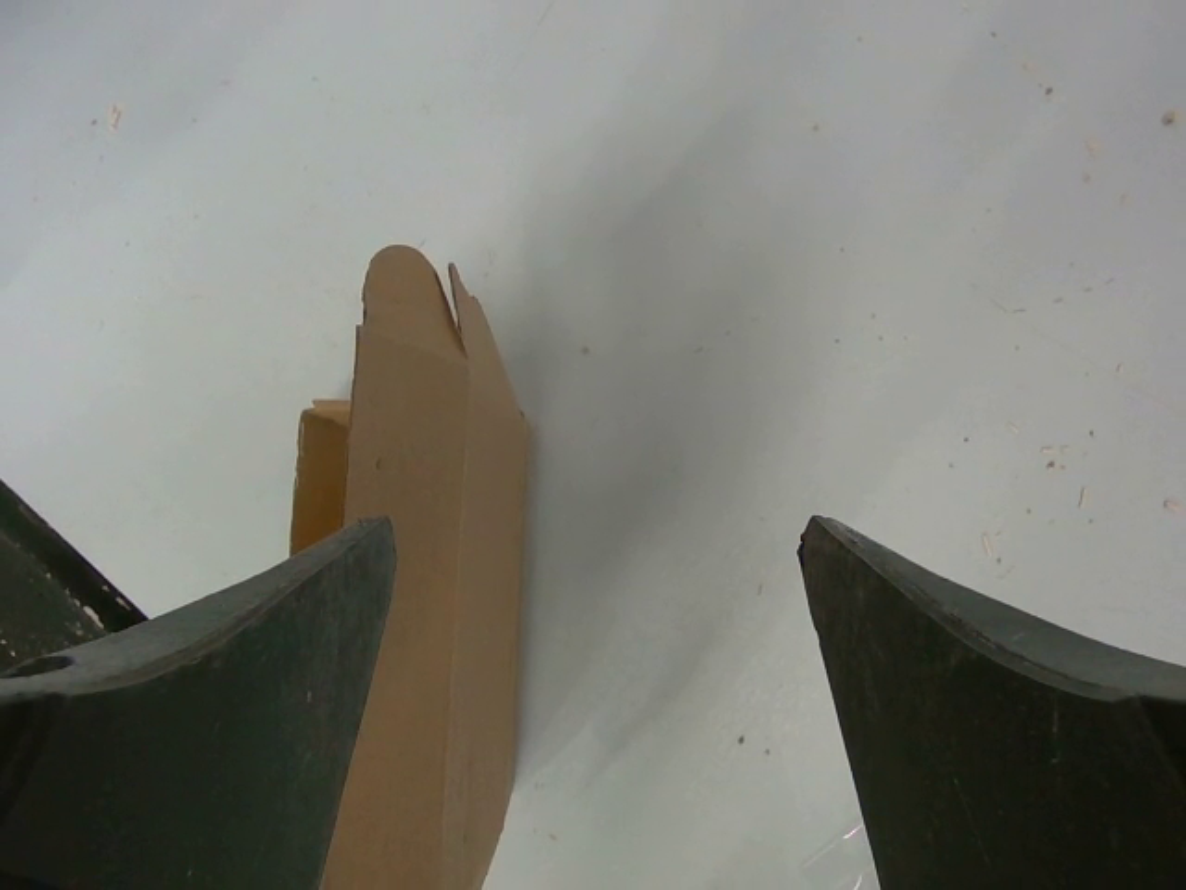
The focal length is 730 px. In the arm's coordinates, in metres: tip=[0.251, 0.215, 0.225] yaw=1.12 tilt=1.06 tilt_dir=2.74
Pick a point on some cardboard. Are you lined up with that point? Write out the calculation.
Cardboard: at (430, 431)
Going straight down, the gripper lands at: (637, 555)
Gap right in the image ≈ -0.054 m
Gap up in the image ≈ 0.033 m
Image right, in the arm's axes = (cos(yaw), sin(yaw)) = (cos(1.12), sin(1.12)) = (0.436, 0.900)
Image up, in the arm's axes = (-sin(yaw), cos(yaw)) = (-0.900, 0.436)
Move = gap right × image right + gap up × image up = -0.054 × (0.436, 0.900) + 0.033 × (-0.900, 0.436) = (-0.053, -0.034) m
Target = tip + move = (0.251, 0.215) + (-0.053, -0.034) = (0.198, 0.181) m
Distance to move = √((-0.053)² + (-0.034)²) = 0.063 m
Lined up (within 0.02 m)? 0.063 ≥ 0.02, so no
